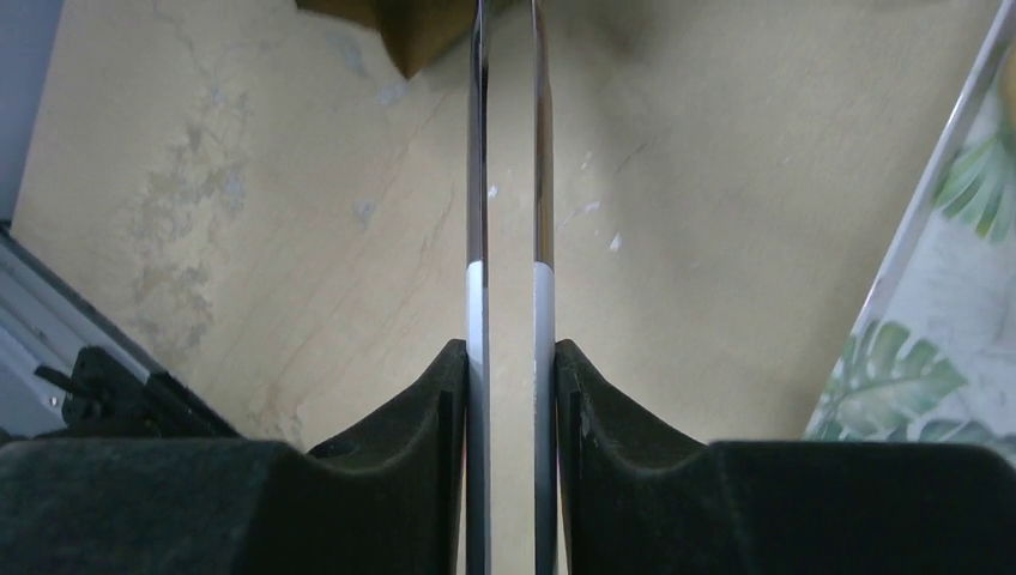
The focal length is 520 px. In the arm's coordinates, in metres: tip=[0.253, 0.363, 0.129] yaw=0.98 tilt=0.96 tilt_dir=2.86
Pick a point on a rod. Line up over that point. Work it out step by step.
Rod: pixel (477, 312)
Spot straight below the gripper: (607, 326)
Error right in the image ≈ -0.003 m
Error up in the image ≈ 0.011 m
Image right, in the arm's axes = (cos(yaw), sin(yaw)) = (cos(0.98), sin(0.98)) = (0.557, 0.830)
Image up, in the arm's axes = (-sin(yaw), cos(yaw)) = (-0.830, 0.557)
Move = error right × image right + error up × image up = -0.003 × (0.557, 0.830) + 0.011 × (-0.830, 0.557) = (-0.011, 0.004) m
New position = tip + move = (0.253, 0.363) + (-0.011, 0.004) = (0.242, 0.367) m
Length of the move = √((-0.011)² + 0.004²) = 0.012 m
Lined up already (within 0.02 m)? 0.012 < 0.02, so yes
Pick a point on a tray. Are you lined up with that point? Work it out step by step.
Tray: pixel (921, 380)
Spot straight below the gripper: (607, 326)
Error right in the image ≈ 0.127 m
Error up in the image ≈ -0.019 m
Image right, in the arm's axes = (cos(yaw), sin(yaw)) = (cos(0.98), sin(0.98)) = (0.557, 0.830)
Image up, in the arm's axes = (-sin(yaw), cos(yaw)) = (-0.830, 0.557)
Move = error right × image right + error up × image up = 0.127 × (0.557, 0.830) + (-0.019) × (-0.830, 0.557) = (0.087, 0.095) m
New position = tip + move = (0.253, 0.363) + (0.087, 0.095) = (0.340, 0.458) m
Length of the move = √(0.087² + 0.095²) = 0.129 m
Lined up (within 0.02 m)? 0.129 ≥ 0.02, so no
